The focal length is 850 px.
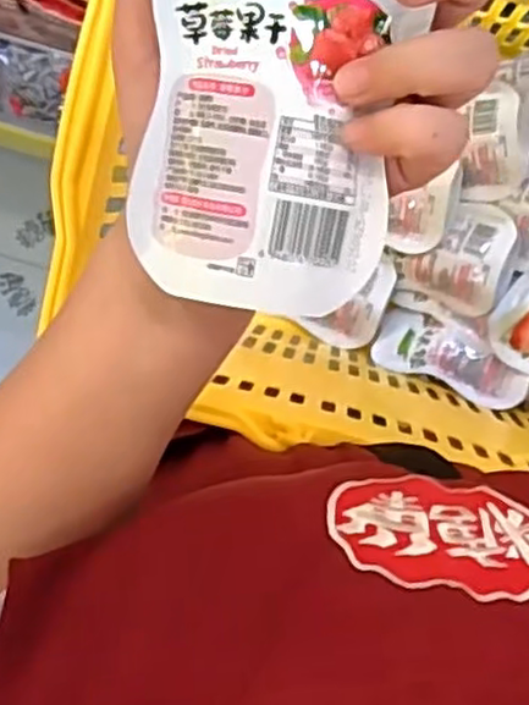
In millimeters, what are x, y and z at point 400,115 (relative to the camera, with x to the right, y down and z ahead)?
(40, -70, 248)

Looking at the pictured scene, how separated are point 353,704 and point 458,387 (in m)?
0.452

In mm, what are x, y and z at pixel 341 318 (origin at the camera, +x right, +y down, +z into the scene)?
(61, -27, 672)

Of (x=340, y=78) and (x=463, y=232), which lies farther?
(x=463, y=232)

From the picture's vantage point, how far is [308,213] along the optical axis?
26.4cm

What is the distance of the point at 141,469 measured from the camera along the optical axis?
339 millimetres

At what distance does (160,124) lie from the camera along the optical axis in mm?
264

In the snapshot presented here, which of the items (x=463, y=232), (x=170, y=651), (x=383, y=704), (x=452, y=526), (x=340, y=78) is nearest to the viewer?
(x=383, y=704)

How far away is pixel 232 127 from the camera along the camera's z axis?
25.8 cm

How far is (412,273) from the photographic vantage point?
0.647 meters

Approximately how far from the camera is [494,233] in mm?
606

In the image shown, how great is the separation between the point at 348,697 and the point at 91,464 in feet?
0.500

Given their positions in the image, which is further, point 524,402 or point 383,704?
point 524,402

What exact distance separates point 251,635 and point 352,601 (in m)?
0.030

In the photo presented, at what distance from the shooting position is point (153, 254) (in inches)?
10.76

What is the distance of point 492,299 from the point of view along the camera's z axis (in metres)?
0.608

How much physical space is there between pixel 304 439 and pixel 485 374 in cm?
21.1

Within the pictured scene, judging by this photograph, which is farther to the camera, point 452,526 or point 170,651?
point 452,526

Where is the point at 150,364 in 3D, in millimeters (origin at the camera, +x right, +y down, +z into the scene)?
(-41, 4, 308)

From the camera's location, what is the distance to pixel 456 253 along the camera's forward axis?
0.619 metres

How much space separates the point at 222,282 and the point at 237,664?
0.111 metres

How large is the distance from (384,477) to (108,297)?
12.0 centimetres

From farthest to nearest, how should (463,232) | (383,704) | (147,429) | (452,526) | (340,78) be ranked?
1. (463,232)
2. (147,429)
3. (452,526)
4. (340,78)
5. (383,704)
